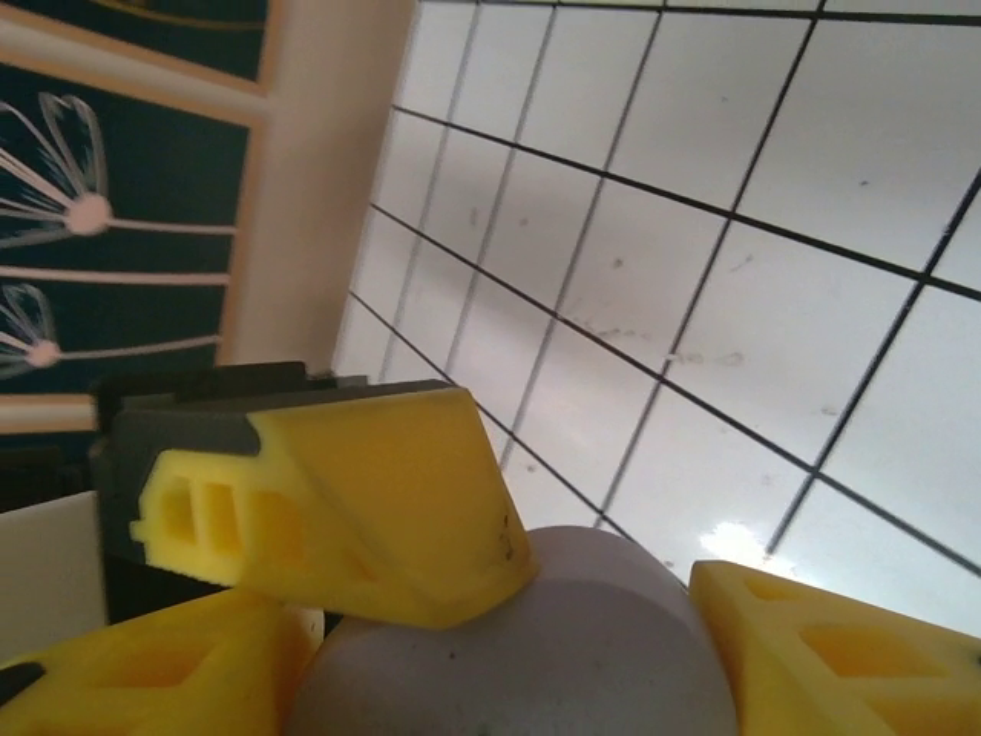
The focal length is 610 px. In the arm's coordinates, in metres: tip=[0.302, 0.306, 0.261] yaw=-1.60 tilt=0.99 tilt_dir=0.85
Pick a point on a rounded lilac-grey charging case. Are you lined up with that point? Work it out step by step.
Rounded lilac-grey charging case: pixel (505, 660)
Going straight down, the gripper lands at: (503, 597)
Error right in the picture: about 0.017 m
Error up in the picture: about -0.002 m
Picture right, in the arm's axes = (cos(yaw), sin(yaw)) = (cos(-1.60), sin(-1.60)) = (-0.029, -1.000)
Picture up, in the arm's axes = (-sin(yaw), cos(yaw)) = (1.000, -0.029)
Move = error right * picture right + error up * picture up = 0.017 * (-0.029, -1.000) + (-0.002) * (1.000, -0.029) = (-0.002, -0.017) m
Goal = tip + move = (0.302, 0.306) + (-0.002, -0.017) = (0.300, 0.289) m
Length of the move = sqrt((-0.002)^2 + (-0.017)^2) = 0.017 m
Lined up (within 0.02 m)? 0.017 < 0.02, so yes
